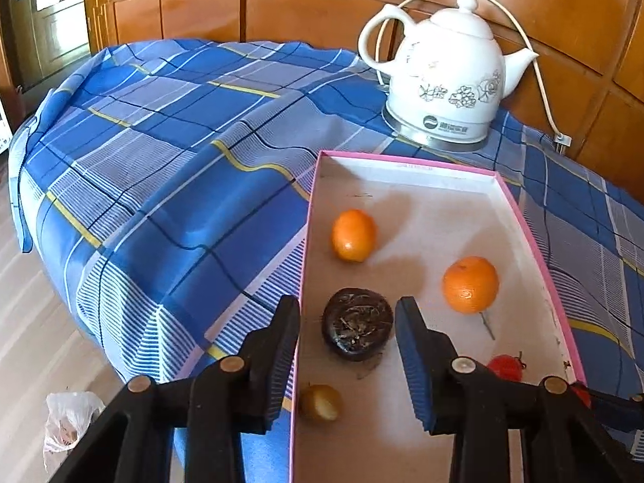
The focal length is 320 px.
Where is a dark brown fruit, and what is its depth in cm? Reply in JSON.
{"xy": [357, 323], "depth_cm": 17.5}
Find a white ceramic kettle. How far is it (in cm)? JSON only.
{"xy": [446, 85], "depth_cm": 31.9}
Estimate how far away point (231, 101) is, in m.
0.407
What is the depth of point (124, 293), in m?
0.180
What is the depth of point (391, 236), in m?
0.259
